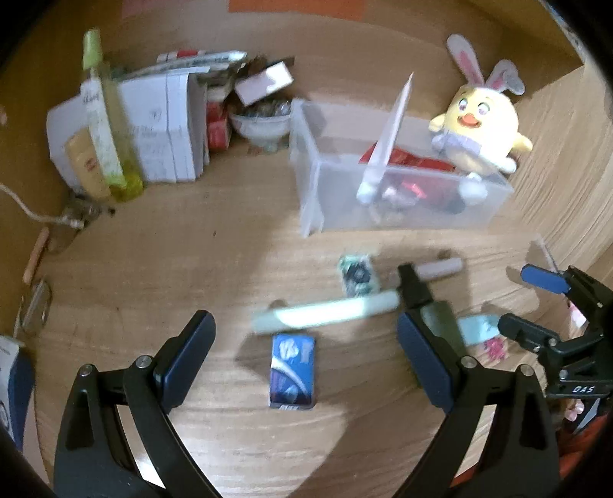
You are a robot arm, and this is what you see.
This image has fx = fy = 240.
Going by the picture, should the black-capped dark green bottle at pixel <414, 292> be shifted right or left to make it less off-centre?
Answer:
left
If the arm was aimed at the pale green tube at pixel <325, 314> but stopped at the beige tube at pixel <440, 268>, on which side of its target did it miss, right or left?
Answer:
right
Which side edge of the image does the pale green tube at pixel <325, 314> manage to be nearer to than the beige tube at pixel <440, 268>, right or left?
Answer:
left
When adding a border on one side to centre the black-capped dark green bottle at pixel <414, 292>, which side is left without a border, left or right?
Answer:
left
